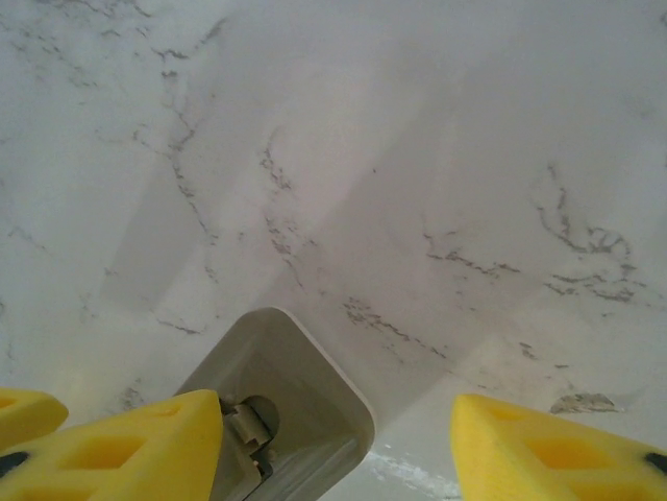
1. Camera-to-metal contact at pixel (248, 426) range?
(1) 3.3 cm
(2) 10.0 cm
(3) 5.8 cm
2
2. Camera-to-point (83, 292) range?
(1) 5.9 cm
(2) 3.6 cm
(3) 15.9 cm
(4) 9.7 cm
3
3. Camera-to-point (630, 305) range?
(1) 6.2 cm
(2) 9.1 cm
2
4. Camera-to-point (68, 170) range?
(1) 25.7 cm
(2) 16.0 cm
2
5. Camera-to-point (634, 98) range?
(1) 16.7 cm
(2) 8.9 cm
2
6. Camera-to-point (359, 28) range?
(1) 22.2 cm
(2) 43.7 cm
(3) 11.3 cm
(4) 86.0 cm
3
